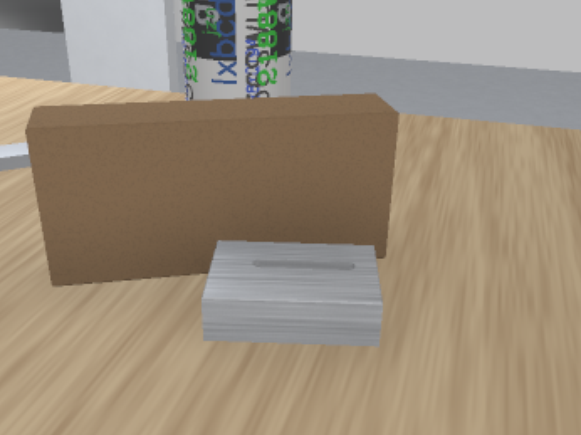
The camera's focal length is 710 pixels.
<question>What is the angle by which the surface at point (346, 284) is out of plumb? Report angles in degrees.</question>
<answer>90 degrees.</answer>
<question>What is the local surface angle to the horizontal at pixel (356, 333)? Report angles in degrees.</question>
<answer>90 degrees.</answer>
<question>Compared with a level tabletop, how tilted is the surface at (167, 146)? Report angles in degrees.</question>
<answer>90 degrees.</answer>
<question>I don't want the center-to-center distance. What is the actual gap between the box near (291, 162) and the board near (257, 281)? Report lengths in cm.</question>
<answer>0.5 cm.</answer>
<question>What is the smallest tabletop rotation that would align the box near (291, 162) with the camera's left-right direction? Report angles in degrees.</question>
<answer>12 degrees.</answer>
